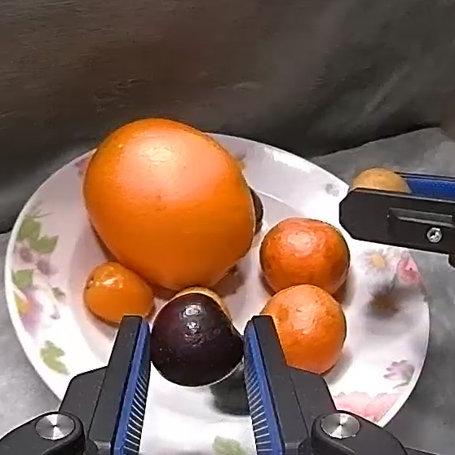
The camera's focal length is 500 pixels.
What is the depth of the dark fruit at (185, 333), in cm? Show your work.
Physical size ≈ 2.3 cm
Endpoints: (165, 306), (219, 380)
Size in the image = sqrt((219 - 165)^2 + (380 - 306)^2) = 92 px
Depth = focal length * physical size / size in the image = 500 * 2.3 / 92 = 12.5 cm
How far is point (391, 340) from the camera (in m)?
0.193
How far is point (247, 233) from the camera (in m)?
0.205
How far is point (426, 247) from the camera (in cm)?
15.1
